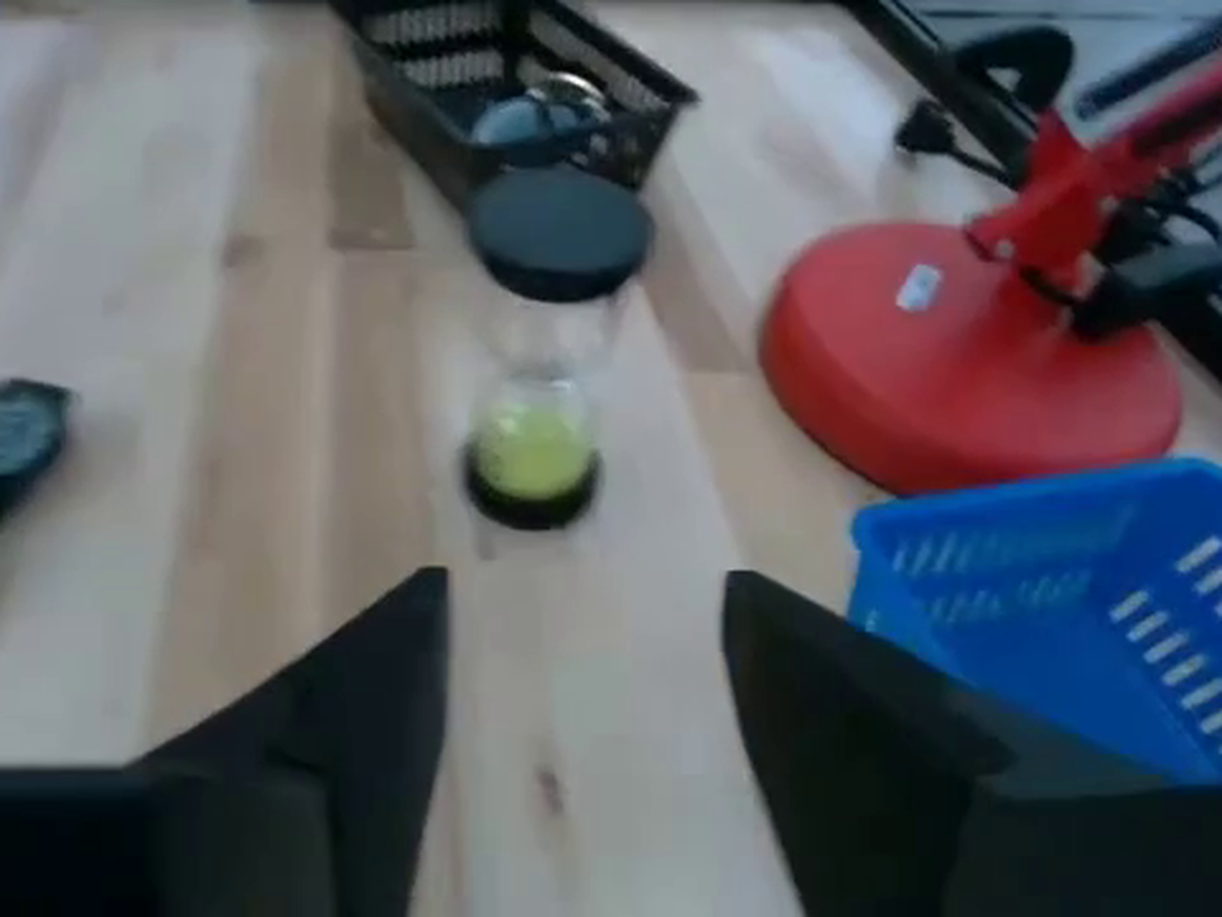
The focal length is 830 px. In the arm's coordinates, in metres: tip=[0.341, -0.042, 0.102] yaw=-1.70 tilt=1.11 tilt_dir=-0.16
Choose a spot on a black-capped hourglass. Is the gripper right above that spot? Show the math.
Black-capped hourglass: pixel (548, 360)
Spot straight below the gripper: (518, 882)
Offset right in the picture ≈ 0.002 m
Offset up in the picture ≈ 0.110 m
Picture right, in the arm's axes = (cos(yaw), sin(yaw)) = (cos(-1.70), sin(-1.70)) = (-0.129, -0.992)
Picture up, in the arm's axes = (-sin(yaw), cos(yaw)) = (0.992, -0.129)
Move = offset right × picture right + offset up × picture up = 0.002 × (-0.129, -0.992) + 0.110 × (0.992, -0.129) = (0.109, -0.016) m
New position = tip + move = (0.341, -0.042) + (0.109, -0.016) = (0.450, -0.058) m
Distance to move = √(0.109² + (-0.016)²) = 0.110 m
Lined up (within 0.02 m)? 0.110 ≥ 0.02, so no
